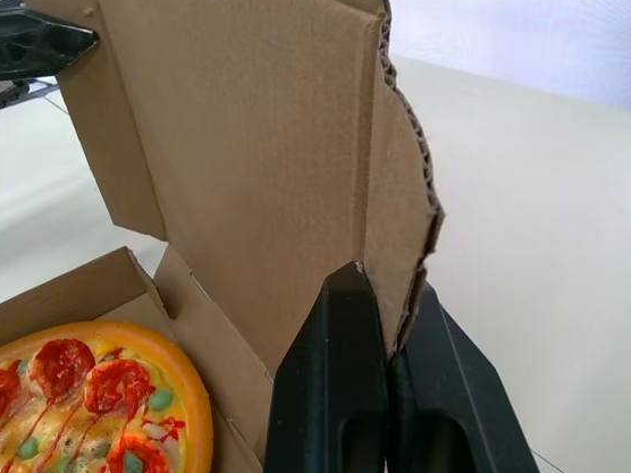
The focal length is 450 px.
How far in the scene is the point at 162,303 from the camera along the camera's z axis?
0.301m

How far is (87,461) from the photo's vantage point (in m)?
0.214

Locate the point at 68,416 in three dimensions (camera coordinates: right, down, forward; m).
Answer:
(-0.127, 0.093, 0.233)

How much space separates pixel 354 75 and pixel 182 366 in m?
0.208

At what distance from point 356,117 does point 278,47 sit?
0.028 metres

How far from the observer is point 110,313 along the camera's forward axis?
31.0cm

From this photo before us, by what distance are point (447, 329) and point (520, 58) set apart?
707mm

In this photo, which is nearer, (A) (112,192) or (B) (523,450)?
(B) (523,450)

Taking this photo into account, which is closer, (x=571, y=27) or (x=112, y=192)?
(x=112, y=192)

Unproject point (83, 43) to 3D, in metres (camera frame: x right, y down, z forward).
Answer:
(-0.109, -0.091, 0.212)

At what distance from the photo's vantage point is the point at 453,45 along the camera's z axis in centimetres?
71.4

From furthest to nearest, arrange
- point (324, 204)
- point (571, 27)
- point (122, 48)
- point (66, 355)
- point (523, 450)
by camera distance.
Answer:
point (571, 27), point (66, 355), point (122, 48), point (324, 204), point (523, 450)

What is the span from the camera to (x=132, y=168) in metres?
0.259

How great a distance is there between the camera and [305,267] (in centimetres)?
12.9

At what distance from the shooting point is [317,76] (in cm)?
9.2

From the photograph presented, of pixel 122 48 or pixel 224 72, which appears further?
pixel 122 48

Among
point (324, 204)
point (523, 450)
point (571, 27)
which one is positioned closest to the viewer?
point (523, 450)

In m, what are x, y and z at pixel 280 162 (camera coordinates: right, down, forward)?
(-0.009, -0.019, 0.119)

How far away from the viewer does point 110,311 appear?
312mm

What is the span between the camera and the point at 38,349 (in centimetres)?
26.5

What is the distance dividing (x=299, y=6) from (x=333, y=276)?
2.11 inches

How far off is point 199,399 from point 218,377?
0.023 m

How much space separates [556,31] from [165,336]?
632 mm
